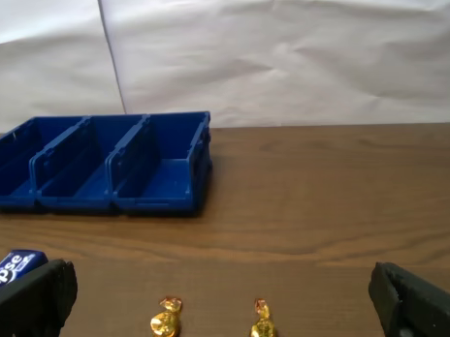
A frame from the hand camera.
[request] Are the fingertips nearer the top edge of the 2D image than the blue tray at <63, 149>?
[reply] no
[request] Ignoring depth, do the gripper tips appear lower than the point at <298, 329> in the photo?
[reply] no
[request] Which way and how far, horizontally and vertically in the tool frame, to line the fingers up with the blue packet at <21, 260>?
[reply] left 0.208 m / down 0.160 m
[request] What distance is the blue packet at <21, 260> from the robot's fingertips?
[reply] 0.305 m
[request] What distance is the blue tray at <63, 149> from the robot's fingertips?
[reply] 0.404 m
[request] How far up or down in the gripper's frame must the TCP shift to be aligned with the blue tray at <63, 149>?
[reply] down 0.112 m
